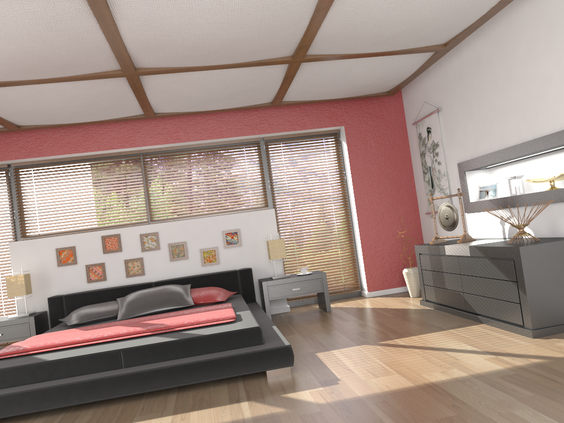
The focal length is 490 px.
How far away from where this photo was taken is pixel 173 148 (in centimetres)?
580

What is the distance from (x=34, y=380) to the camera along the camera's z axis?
3062 millimetres

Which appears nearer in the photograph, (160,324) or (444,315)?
(160,324)

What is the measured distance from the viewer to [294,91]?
511cm

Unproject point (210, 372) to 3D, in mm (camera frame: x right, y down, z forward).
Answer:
(-452, 1009, 3069)

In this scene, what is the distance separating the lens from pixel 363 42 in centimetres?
392

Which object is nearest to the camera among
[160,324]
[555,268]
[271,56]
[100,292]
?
[555,268]

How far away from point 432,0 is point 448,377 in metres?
2.42

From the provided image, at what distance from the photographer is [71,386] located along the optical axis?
295cm

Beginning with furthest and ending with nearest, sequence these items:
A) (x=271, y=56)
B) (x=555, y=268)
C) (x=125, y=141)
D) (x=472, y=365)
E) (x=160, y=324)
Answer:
(x=125, y=141) > (x=271, y=56) > (x=160, y=324) > (x=555, y=268) > (x=472, y=365)

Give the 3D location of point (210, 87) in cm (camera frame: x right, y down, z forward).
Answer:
(-66, -114, 452)

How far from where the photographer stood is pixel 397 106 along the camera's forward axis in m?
6.09

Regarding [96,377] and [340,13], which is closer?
[96,377]

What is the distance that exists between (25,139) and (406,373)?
4.73 metres

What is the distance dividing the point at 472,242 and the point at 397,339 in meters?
1.16

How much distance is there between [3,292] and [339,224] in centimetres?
395

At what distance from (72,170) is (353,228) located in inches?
135

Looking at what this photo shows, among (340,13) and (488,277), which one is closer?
(340,13)

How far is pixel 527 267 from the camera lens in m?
3.27

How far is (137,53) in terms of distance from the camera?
3.61 m

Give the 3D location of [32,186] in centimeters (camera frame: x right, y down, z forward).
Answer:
(-287, -28, 562)

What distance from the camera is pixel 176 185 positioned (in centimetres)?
586

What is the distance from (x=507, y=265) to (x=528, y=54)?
5.43ft
